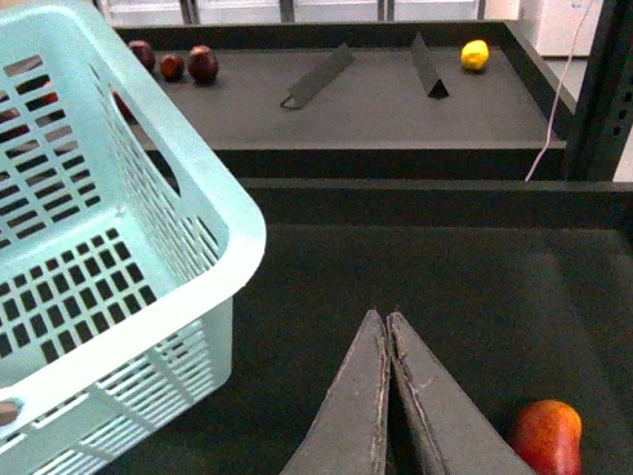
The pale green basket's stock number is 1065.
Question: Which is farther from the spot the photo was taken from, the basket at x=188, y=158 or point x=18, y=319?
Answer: point x=18, y=319

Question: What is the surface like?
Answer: It is a flat, dark surface with a raised black edge.

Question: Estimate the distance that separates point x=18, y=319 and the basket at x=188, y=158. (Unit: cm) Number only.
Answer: 26

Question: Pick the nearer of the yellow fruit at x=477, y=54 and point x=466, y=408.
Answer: point x=466, y=408

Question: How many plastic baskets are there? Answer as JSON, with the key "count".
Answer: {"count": 1}

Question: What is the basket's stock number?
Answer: 1065

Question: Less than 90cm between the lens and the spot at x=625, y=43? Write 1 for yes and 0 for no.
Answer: 1

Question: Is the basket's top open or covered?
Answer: Open, with no lid

